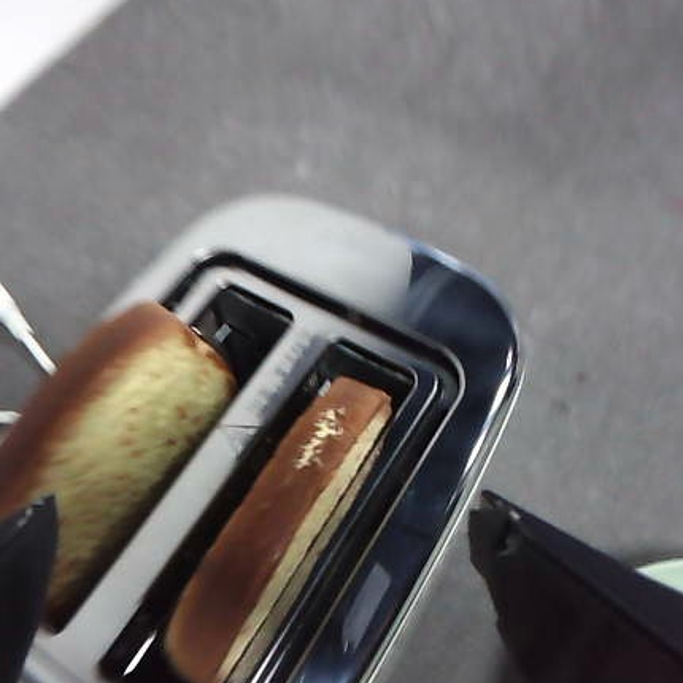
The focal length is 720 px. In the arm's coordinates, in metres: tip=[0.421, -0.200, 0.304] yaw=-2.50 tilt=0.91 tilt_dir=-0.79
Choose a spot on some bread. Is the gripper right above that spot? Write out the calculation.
Bread: pixel (242, 590)
Where the gripper would land: (328, 634)
Gap right in the picture ≈ -0.019 m
Gap up in the picture ≈ 0.005 m
Picture right, in the arm's axes = (cos(yaw), sin(yaw)) = (cos(-2.50), sin(-2.50)) = (-0.801, -0.598)
Picture up, in the arm's axes = (-sin(yaw), cos(yaw)) = (0.598, -0.801)
Move = gap right × picture right + gap up × picture up = -0.019 × (-0.801, -0.598) + 0.005 × (0.598, -0.801) = (0.018, 0.007) m
Target = tip + move = (0.421, -0.200) + (0.018, 0.007) = (0.439, -0.193) m
Length of the move = √(0.018² + 0.007²) = 0.019 m
Lined up (within 0.02 m)? 0.019 < 0.02, so yes
